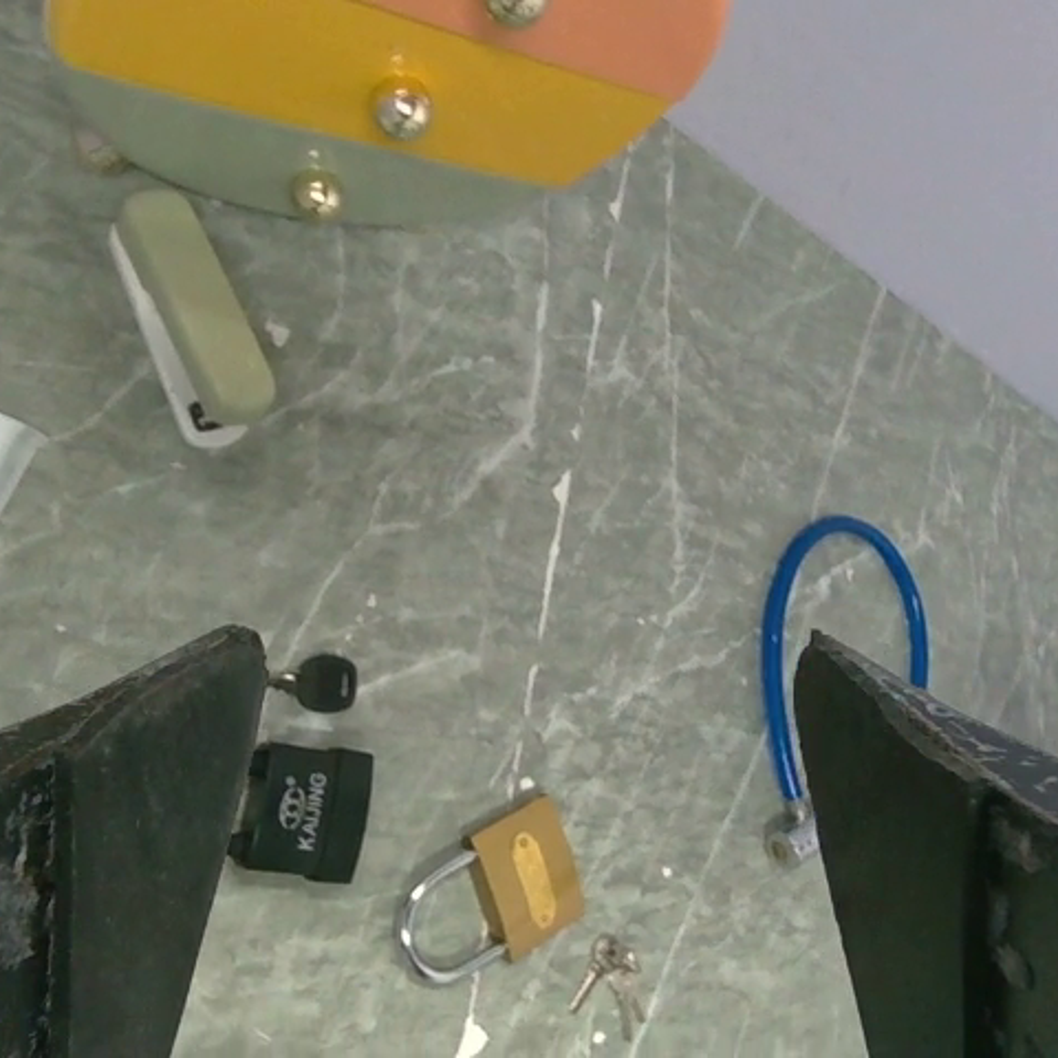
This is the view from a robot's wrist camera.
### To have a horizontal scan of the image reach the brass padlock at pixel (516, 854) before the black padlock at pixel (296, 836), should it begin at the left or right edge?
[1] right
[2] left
1

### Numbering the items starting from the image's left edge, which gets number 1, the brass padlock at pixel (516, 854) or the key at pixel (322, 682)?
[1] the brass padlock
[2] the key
2

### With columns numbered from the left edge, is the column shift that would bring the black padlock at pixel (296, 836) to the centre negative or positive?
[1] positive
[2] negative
1

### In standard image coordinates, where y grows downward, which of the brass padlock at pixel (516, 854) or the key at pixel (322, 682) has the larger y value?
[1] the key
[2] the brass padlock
2

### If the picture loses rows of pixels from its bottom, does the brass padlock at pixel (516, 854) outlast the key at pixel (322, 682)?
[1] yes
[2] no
2

